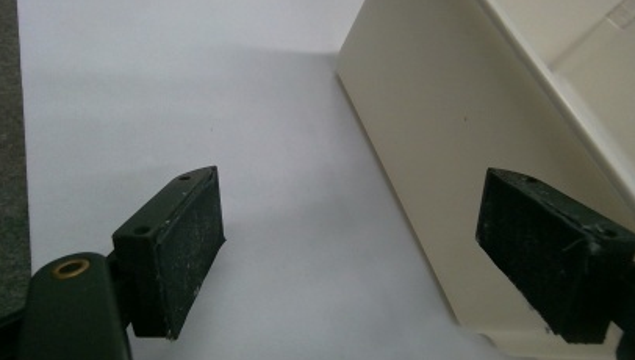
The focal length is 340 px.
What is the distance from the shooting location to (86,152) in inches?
4.81

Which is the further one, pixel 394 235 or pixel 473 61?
pixel 394 235

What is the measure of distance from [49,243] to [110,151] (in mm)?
38

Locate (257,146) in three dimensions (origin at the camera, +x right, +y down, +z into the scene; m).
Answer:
(-0.027, -0.015, 0.153)

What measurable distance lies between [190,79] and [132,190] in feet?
0.205

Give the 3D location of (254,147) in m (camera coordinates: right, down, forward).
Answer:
(-0.028, -0.014, 0.152)

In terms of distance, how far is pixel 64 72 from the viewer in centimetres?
13.4

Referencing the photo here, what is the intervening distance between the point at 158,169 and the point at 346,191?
0.264ft

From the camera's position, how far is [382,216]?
15.8 centimetres

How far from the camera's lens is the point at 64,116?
0.126 metres

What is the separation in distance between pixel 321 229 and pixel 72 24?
0.141 meters

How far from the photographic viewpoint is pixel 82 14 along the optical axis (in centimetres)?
15.2

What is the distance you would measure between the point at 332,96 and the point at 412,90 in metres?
0.056

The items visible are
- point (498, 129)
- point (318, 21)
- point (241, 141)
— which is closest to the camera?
point (498, 129)

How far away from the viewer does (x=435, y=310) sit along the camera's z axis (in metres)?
0.143

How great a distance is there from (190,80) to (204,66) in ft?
0.041

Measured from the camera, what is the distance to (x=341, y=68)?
19.0cm

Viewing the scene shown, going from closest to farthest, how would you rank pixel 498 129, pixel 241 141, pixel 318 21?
pixel 498 129
pixel 241 141
pixel 318 21

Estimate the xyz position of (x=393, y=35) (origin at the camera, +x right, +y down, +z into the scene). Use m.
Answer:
(0.033, -0.062, 0.146)

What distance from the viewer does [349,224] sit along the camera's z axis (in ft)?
0.494

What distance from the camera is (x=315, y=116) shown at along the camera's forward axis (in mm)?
177

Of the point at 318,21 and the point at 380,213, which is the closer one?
the point at 380,213

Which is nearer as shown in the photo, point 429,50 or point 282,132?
point 429,50
